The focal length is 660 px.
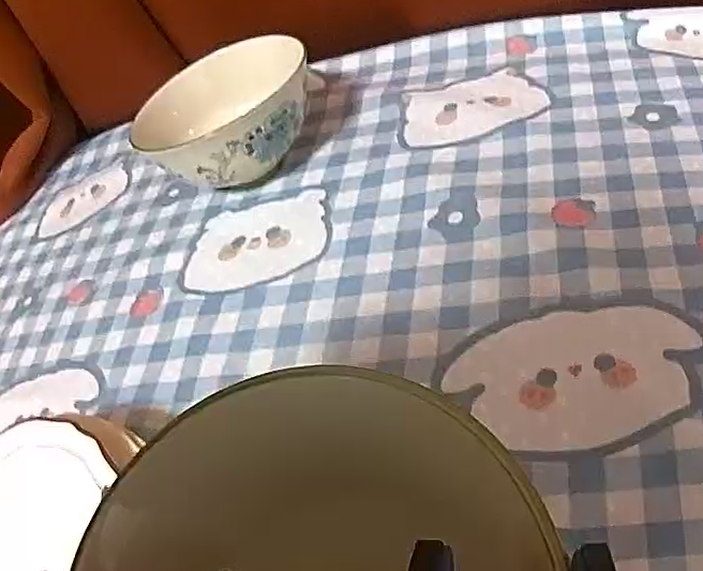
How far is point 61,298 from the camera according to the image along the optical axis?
1.513 ft

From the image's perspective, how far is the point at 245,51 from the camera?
0.457m

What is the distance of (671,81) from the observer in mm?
388

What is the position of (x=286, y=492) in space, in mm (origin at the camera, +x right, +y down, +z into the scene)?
(-16, 48, 151)

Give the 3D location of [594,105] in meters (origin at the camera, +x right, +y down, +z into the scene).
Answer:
(0.149, -0.120, 0.394)

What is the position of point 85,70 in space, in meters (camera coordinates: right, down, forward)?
(-0.250, -0.201, 0.550)

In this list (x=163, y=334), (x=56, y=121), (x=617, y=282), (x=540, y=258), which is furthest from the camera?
(x=56, y=121)

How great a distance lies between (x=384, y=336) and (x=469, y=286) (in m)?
0.049

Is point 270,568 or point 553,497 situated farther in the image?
point 553,497

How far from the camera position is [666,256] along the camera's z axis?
297 millimetres

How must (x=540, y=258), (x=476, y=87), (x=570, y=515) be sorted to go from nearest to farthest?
1. (x=570, y=515)
2. (x=540, y=258)
3. (x=476, y=87)

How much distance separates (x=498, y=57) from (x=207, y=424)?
0.398 m

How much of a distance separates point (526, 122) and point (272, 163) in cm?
16.3

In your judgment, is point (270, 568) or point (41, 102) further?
point (41, 102)

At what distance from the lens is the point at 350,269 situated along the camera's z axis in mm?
363

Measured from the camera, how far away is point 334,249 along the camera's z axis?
37.9cm

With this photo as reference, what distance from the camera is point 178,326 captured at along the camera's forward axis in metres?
0.386

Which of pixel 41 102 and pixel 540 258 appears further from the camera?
pixel 41 102

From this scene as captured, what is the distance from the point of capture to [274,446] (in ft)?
0.502

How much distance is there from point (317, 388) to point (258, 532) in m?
0.038

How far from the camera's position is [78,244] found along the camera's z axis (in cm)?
50.0

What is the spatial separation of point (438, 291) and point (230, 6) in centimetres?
33.4

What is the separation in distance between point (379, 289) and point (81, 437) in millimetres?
167
